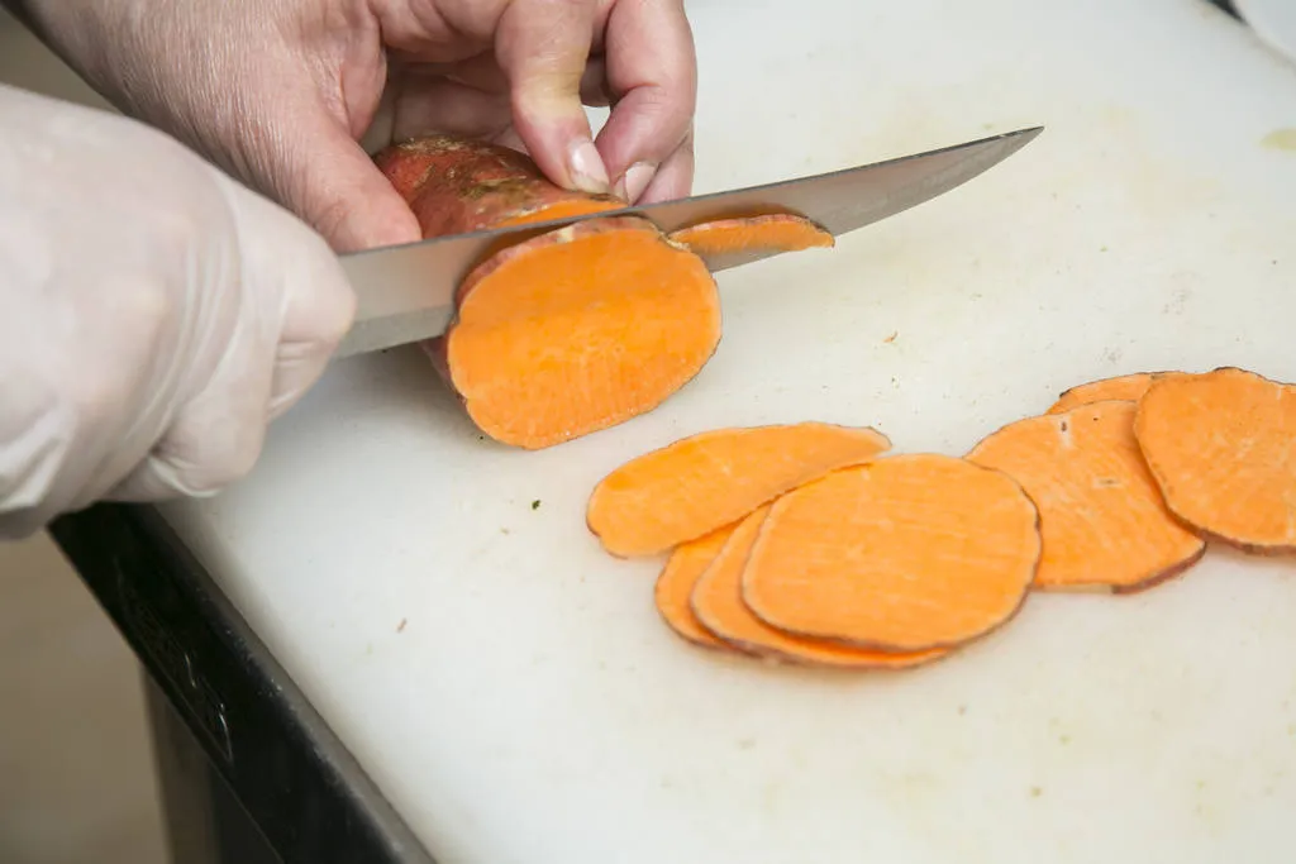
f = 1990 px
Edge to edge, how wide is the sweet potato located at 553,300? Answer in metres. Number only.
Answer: 0.063
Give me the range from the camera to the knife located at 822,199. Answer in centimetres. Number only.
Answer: 51.4
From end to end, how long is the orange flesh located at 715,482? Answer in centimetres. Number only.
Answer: 7.5
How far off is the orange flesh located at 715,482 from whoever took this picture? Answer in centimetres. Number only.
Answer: 48.4
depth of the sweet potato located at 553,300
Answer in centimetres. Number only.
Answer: 49.1
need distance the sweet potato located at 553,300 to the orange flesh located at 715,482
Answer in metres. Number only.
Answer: 0.061
